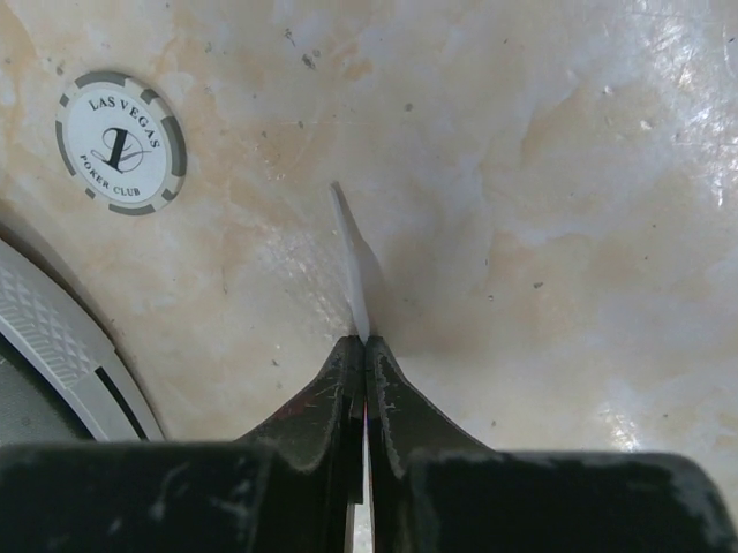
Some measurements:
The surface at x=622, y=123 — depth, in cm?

About 11.1 cm from the camera.

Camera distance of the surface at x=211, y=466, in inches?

1.3 in, roughly.

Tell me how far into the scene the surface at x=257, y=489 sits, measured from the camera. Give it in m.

0.033 m from the camera.

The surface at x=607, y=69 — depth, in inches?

The surface at x=607, y=69 sits about 4.2 in away.

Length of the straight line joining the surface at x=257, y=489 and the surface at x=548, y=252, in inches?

Just about 4.3 in.

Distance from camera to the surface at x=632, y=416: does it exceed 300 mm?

Nope.

